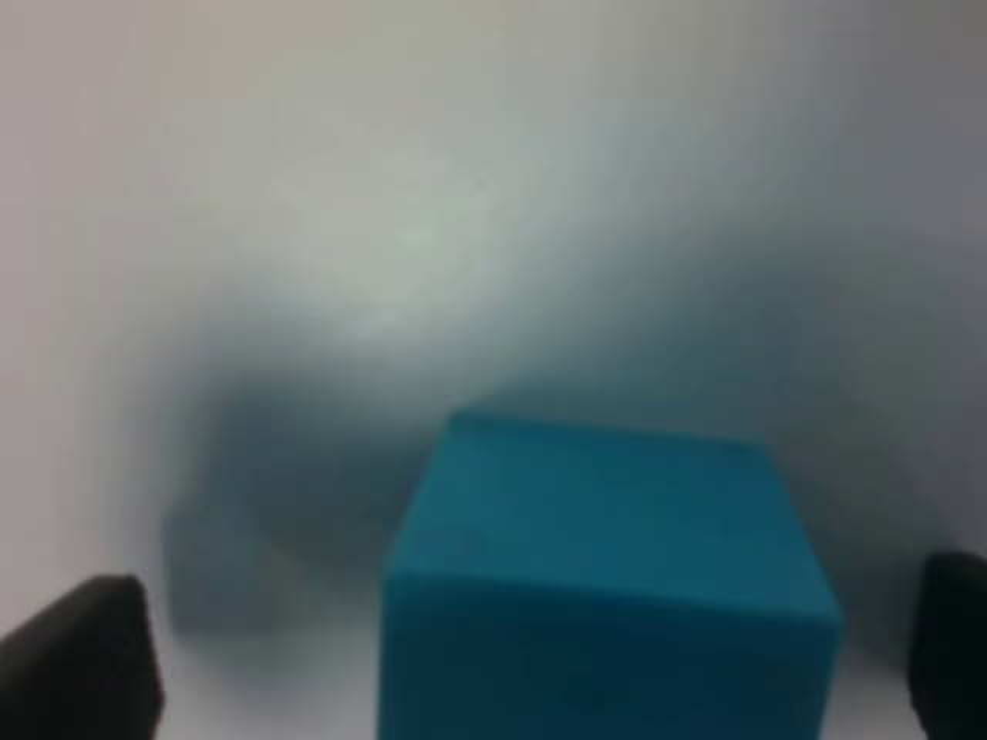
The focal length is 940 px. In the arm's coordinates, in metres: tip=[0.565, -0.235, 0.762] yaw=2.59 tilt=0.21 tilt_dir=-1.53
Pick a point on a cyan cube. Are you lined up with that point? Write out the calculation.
Cyan cube: at (602, 555)
Where the gripper would land: (516, 605)
Offset right in the image ~ 0.009 m
Offset up in the image ~ 0.017 m
Image right, in the arm's axes = (cos(yaw), sin(yaw)) = (cos(2.59), sin(2.59)) = (-0.852, 0.524)
Image up, in the arm's axes = (-sin(yaw), cos(yaw)) = (-0.524, -0.852)
Move = offset right * image right + offset up * image up = 0.009 * (-0.852, 0.524) + 0.017 * (-0.524, -0.852) = (-0.017, -0.010) m
New position = tip + move = (0.565, -0.235) + (-0.017, -0.010) = (0.548, -0.245) m
Length of the move = sqrt((-0.017)**2 + (-0.010)**2) = 0.01972 m
Lined up (within 0.02 m)? 0.01972 < 0.02, so yes
